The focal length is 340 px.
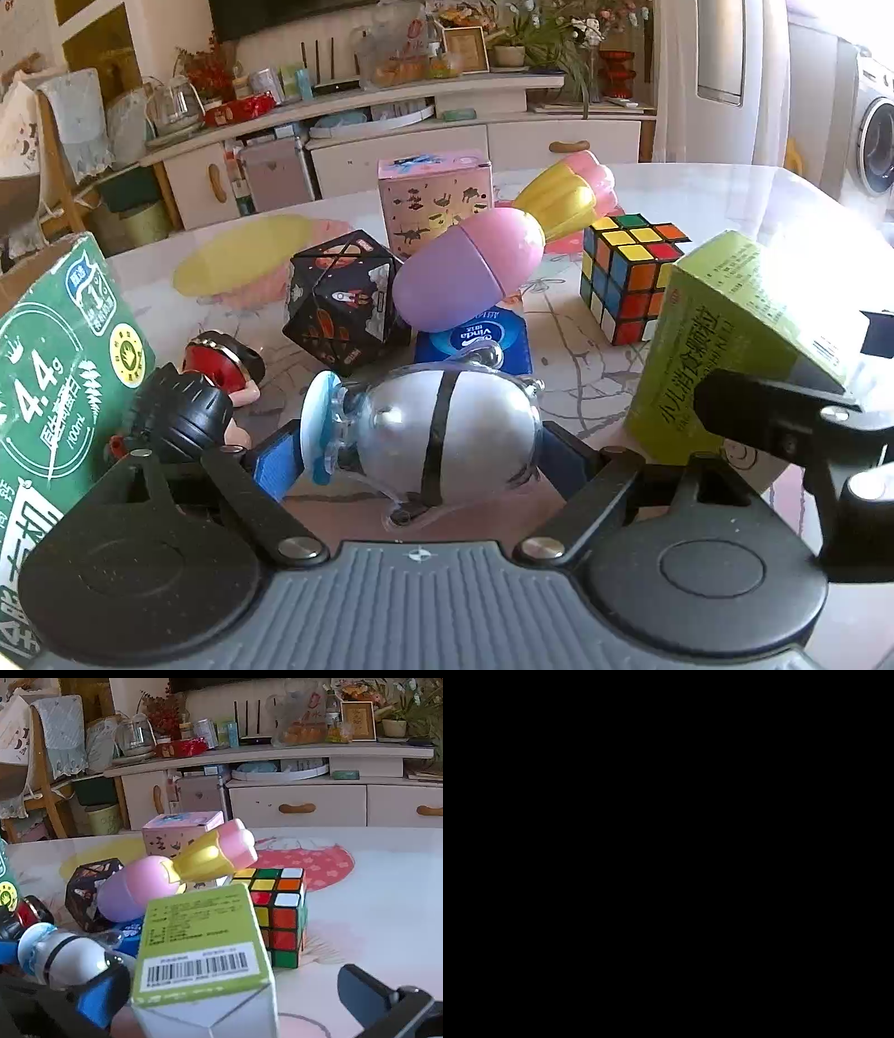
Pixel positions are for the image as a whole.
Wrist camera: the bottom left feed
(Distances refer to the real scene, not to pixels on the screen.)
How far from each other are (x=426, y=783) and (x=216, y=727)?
913mm

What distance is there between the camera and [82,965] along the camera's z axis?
0.585 ft

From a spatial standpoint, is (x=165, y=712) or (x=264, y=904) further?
(x=165, y=712)

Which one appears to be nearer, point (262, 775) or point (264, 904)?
point (264, 904)

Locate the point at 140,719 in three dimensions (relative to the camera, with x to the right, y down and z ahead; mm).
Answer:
(-379, -653, 1490)

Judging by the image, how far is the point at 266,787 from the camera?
128.9cm

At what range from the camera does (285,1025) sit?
17.5 centimetres

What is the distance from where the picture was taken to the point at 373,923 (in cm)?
24.3

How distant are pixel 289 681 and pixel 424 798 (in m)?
0.695

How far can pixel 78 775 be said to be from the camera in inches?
67.52

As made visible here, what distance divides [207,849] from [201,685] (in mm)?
1462

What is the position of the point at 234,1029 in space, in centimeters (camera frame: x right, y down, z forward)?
(0.3, 4.7, 8.5)

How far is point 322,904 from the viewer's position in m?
0.279

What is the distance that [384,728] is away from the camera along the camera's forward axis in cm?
117.7

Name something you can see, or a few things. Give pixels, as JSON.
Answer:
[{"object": "green medicine box", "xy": [204, 956]}]

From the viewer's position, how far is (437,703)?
3.419ft

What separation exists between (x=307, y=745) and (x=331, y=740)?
0.099 m

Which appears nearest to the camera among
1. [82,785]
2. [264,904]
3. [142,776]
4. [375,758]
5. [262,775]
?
[264,904]
